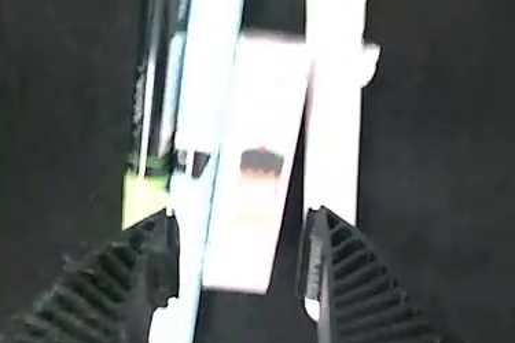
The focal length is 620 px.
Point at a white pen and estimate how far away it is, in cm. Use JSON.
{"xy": [339, 4], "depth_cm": 14.1}
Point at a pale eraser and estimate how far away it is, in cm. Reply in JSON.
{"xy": [258, 140], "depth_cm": 14.9}
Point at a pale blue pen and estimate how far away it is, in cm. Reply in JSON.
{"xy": [219, 4], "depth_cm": 14.1}
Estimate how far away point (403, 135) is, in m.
0.155
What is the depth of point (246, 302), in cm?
17.6
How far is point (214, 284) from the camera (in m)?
0.165
